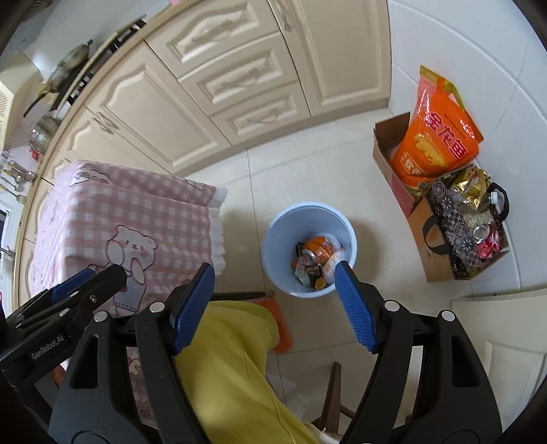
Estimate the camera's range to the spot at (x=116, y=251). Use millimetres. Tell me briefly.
The spot at (x=116, y=251) has a depth from the camera of 199mm.

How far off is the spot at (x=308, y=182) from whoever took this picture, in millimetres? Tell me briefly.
Relative to the camera, the spot at (x=308, y=182) sits at a depth of 882mm.

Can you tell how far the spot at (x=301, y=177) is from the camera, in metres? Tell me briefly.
Seen from the camera, the spot at (x=301, y=177) lies at a depth of 0.903m.

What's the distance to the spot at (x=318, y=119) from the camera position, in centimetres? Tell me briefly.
In camera coordinates, the spot at (x=318, y=119) has a depth of 92.0cm.

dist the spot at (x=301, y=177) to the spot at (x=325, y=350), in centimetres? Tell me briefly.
The estimated distance from the spot at (x=325, y=350) to the spot at (x=301, y=177) is 70.9cm.

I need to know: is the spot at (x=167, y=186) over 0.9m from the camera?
No.

